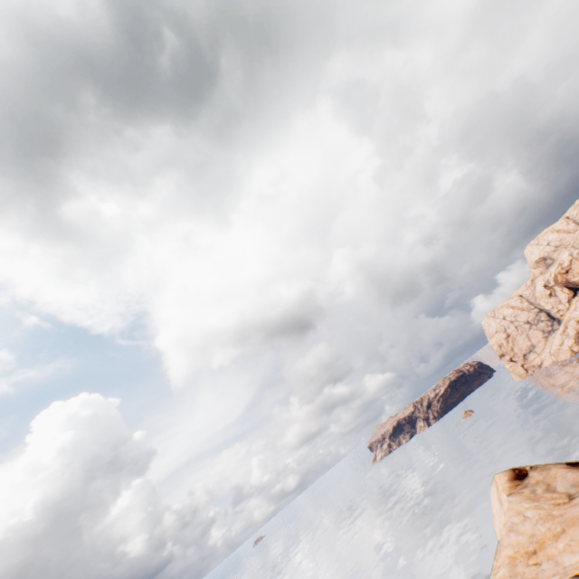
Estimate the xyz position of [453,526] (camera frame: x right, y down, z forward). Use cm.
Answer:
(3499, 5060, 6169)

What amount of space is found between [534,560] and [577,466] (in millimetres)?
8064

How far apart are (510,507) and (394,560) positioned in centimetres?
7416

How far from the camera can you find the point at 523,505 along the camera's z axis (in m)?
14.4

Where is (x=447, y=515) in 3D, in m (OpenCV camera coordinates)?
(37.01, 52.92, 67.88)

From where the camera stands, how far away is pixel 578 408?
67.9m

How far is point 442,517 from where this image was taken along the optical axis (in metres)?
68.7

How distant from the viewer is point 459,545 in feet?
180

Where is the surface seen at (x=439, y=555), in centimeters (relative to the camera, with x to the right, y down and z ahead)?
(2935, 5205, 5675)

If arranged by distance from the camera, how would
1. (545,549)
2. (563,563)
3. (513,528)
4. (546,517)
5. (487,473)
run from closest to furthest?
(563,563)
(545,549)
(546,517)
(513,528)
(487,473)

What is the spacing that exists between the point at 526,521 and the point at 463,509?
7000cm

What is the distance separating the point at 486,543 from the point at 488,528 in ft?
12.5

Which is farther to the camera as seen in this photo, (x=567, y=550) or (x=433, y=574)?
(x=433, y=574)

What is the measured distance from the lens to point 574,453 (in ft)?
178

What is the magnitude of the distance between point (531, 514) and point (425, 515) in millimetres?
82649

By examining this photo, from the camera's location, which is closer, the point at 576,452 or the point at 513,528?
the point at 513,528

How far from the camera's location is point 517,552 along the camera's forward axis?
500 inches

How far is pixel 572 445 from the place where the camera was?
187 ft

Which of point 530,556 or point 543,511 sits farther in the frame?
point 543,511

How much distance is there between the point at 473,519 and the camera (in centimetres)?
5881

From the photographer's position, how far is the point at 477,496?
216 feet

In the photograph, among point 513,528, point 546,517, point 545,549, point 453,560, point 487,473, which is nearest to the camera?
point 545,549

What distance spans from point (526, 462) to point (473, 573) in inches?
1158
